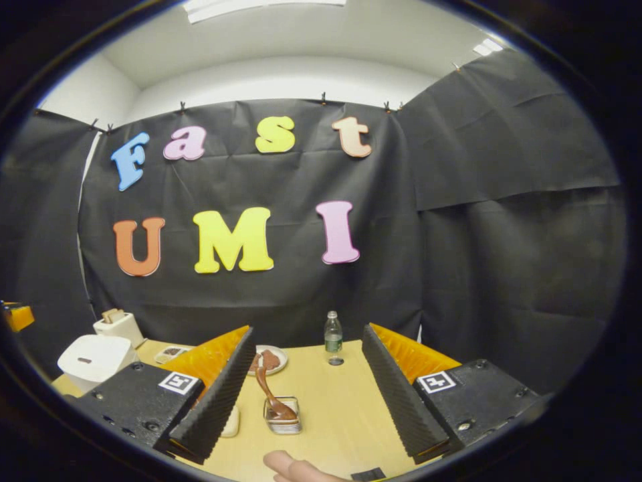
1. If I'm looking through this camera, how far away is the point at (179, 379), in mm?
Roughly 55 millimeters.
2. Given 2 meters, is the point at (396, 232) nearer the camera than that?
Yes.
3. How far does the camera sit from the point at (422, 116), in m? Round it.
Roughly 0.84 meters.
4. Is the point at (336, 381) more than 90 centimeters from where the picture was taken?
No.
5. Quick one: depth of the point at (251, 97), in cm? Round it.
Roughly 88 centimeters.
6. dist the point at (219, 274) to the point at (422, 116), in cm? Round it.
Roughly 129 centimeters.
